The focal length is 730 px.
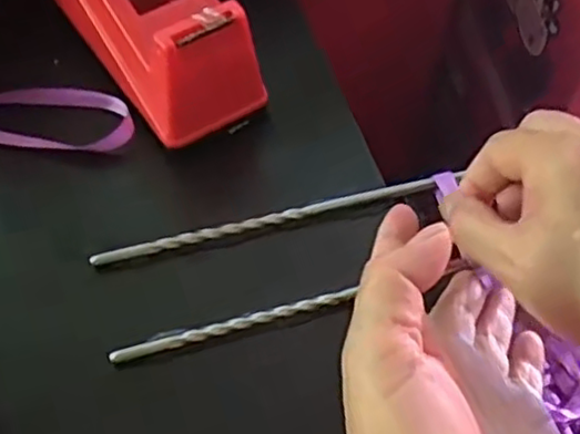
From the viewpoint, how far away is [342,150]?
0.457 m

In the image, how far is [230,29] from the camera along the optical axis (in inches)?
13.47

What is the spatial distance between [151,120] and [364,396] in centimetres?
21.1

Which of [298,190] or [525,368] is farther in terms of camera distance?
[298,190]

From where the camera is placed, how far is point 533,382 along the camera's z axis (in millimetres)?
298

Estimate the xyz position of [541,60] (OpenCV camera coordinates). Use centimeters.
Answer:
(18.8, -11.7, 54.7)

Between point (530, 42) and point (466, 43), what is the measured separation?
136mm

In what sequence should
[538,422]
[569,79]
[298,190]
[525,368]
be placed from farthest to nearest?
[569,79] → [298,190] → [525,368] → [538,422]

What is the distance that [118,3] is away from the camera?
36.2 centimetres

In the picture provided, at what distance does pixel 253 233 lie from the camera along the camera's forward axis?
0.348 metres

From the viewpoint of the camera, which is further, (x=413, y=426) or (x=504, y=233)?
(x=504, y=233)

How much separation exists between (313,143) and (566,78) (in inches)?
7.74

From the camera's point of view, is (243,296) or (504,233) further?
(243,296)

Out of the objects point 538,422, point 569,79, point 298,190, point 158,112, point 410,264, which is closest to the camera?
point 410,264

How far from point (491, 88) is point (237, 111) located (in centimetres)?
34.9

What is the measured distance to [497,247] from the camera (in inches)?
11.07

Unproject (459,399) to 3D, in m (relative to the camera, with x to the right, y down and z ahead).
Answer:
(0.052, 0.056, 0.224)

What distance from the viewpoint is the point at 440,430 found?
210 millimetres

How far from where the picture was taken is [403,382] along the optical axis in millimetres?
216

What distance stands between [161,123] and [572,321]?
0.214 m

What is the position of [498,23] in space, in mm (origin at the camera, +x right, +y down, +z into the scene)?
(174, -162, 612)

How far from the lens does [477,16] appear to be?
25.75 inches

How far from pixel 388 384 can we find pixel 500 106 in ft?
1.543
